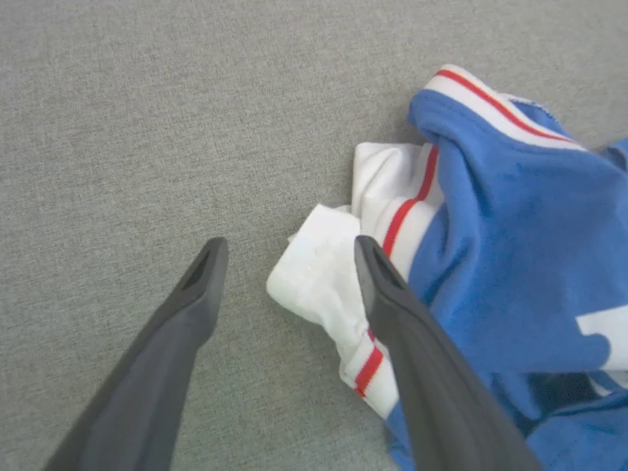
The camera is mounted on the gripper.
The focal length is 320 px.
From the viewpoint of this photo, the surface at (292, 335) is 15.1 centimetres away.
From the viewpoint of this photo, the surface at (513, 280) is 12.2 centimetres away.
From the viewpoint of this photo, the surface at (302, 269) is 13.2 centimetres away.
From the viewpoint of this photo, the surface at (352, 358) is 12.7 centimetres away.
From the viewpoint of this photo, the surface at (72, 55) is 14.8 centimetres away.
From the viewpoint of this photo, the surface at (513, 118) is 14.6 centimetres away.
